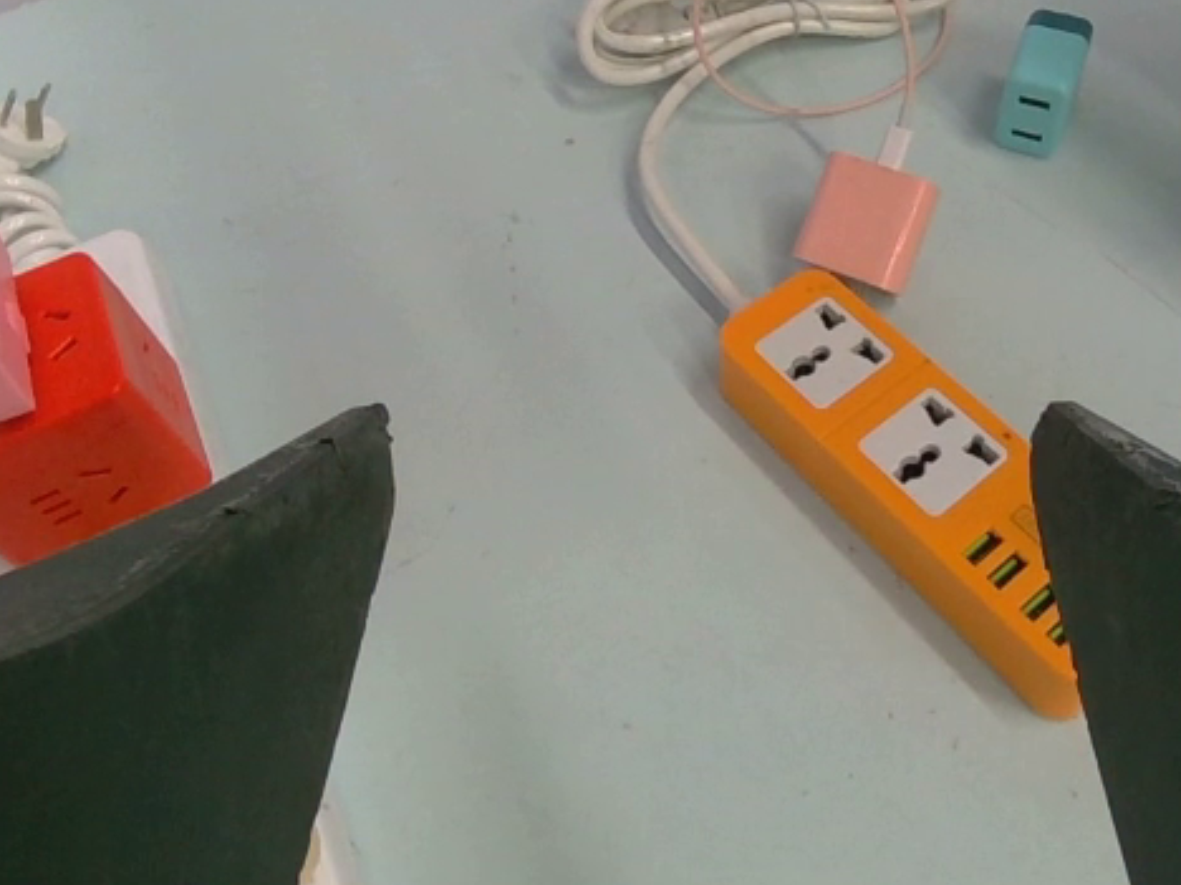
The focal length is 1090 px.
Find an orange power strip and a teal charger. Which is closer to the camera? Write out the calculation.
Orange power strip: at (881, 429), depth ≈ 33.9 cm
Teal charger: at (1058, 34), depth ≈ 43.5 cm
Comparison: 33.9 < 43.5
Closer: orange power strip
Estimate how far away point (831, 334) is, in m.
0.362
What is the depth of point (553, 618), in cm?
33.8
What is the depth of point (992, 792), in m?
0.301
